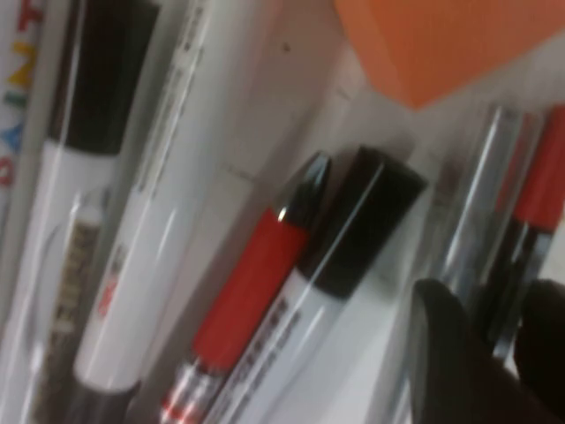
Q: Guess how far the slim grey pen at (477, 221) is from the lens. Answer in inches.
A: 4.9
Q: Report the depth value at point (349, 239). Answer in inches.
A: 4.5
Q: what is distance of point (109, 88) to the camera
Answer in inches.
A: 4.2
